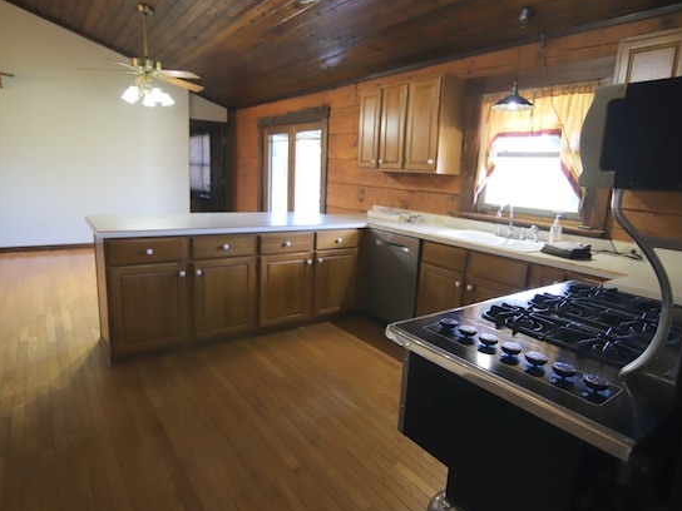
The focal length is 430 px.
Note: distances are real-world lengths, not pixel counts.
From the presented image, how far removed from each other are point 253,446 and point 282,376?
27.2 inches

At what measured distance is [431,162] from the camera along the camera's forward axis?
10.9 feet

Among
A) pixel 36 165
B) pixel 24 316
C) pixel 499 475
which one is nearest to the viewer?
pixel 499 475

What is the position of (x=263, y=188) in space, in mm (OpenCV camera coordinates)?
(-1139, -997, 6440)

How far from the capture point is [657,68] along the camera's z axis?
6.82ft

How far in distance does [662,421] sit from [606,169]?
0.50 metres

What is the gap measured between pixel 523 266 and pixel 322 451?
1517 mm

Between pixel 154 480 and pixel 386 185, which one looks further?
pixel 386 185

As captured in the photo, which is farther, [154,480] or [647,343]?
[154,480]

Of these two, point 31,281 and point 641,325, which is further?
point 31,281

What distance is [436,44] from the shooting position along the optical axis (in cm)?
339

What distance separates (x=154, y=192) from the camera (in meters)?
6.62

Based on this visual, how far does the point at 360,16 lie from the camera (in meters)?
3.27

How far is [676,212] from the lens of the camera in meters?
2.32

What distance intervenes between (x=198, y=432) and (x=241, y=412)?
24cm

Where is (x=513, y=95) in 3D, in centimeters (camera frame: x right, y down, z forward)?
(108, -100, 264)

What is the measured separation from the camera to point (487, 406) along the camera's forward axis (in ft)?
3.33

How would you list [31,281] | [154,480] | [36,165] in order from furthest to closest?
[36,165] → [31,281] → [154,480]

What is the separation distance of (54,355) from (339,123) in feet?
11.3

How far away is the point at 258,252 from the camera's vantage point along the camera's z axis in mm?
3168

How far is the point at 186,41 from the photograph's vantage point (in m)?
4.85

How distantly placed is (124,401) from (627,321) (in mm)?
2421

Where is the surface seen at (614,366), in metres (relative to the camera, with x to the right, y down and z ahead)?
(0.63, 0.26, 0.97)
